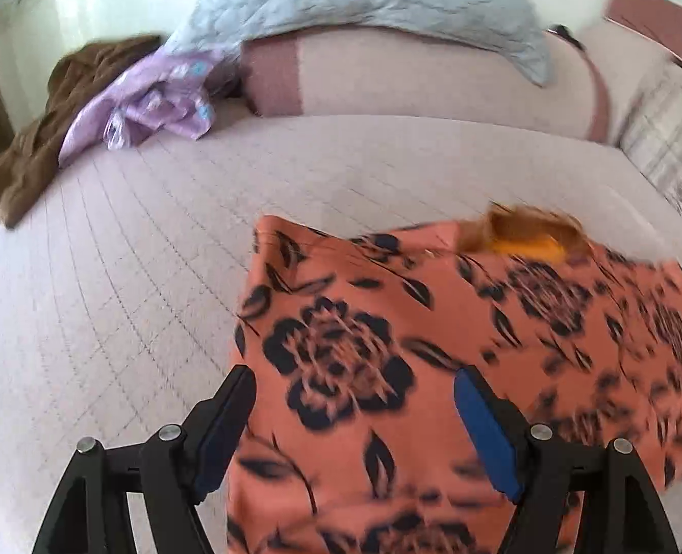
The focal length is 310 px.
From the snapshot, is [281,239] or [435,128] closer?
[281,239]

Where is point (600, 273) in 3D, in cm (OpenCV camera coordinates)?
(25.8, -0.6, 23.3)

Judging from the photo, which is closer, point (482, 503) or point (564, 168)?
point (482, 503)

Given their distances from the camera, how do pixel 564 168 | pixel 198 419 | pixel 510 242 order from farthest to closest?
pixel 564 168, pixel 510 242, pixel 198 419

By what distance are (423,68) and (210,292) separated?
44.1 cm

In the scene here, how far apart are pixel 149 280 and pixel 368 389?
22.0 cm

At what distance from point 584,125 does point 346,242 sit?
1.926 ft

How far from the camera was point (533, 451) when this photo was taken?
61 millimetres

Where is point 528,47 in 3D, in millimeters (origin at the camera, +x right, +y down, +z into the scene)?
(301, -379, 338)

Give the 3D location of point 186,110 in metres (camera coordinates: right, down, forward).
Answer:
(-0.229, -0.246, 0.374)

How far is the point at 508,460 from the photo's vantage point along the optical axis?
0.202 feet

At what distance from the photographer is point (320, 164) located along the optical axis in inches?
14.23

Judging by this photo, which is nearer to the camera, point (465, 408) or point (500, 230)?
point (465, 408)

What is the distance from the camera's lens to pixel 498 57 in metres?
0.369

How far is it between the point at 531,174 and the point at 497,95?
17.4 cm

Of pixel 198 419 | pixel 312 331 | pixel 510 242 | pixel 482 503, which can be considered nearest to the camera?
pixel 198 419

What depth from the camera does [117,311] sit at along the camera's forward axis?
232 mm

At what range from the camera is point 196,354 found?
0.211m

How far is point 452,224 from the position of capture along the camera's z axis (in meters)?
0.270

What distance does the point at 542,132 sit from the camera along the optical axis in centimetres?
46.3

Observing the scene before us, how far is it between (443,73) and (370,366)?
0.464 metres

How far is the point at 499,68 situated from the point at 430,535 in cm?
58.8

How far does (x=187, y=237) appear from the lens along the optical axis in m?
0.284
